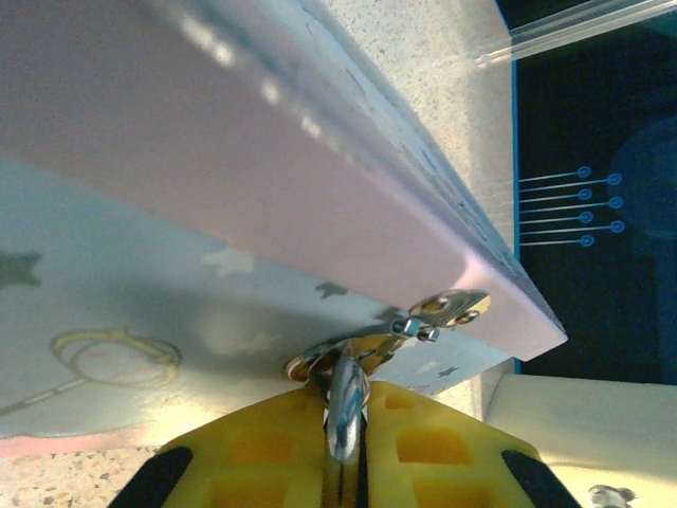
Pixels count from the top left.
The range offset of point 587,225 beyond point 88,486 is 492 mm.
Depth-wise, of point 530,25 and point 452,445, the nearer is point 452,445.
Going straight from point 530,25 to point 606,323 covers 511 mm.
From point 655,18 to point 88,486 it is 866 mm.
